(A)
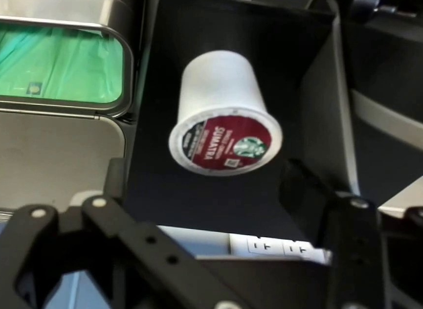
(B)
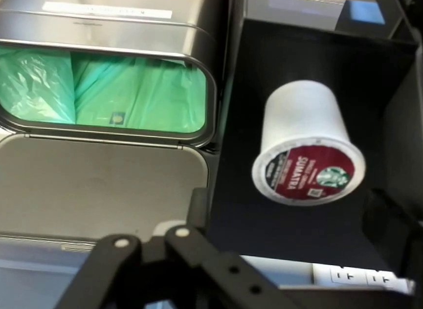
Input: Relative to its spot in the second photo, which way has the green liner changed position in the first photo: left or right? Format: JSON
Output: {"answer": "left"}
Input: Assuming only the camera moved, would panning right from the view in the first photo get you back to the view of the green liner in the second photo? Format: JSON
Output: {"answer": "no"}
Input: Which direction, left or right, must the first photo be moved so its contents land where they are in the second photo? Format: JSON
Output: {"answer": "right"}
